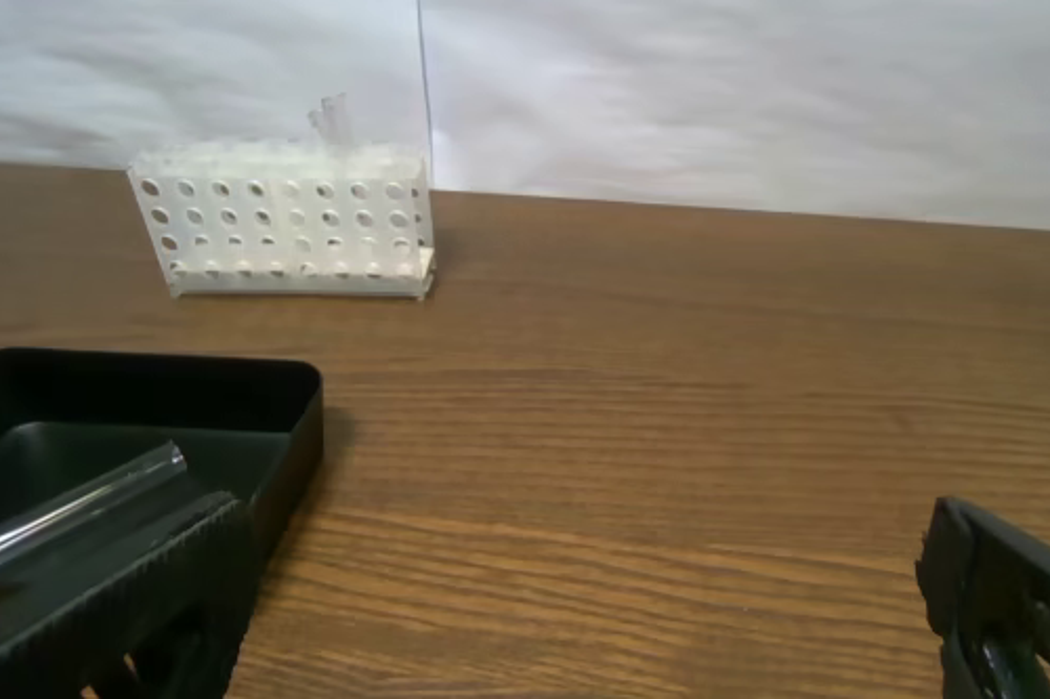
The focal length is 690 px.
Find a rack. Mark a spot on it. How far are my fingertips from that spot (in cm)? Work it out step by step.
Where the fingertips would meet: at (589, 539), depth ≈ 9.9 cm
Rack: at (288, 225), depth ≈ 45.7 cm
Forward = object depth − fingertip depth = 45.7 − 9.9 = 35.8 cm
Right of the fingertips ≈ -19.9 cm
Down from the fingertips ≈ -9.9 cm
Straight-line distance = √(forward² + right² + down²) = √(35.8² + (-19.9)² + (-9.9)²) = 42.1 cm
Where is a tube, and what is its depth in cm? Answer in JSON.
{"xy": [55, 511], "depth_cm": 30.6}
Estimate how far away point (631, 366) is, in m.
0.421
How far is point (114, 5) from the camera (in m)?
0.587
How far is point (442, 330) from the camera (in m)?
0.449
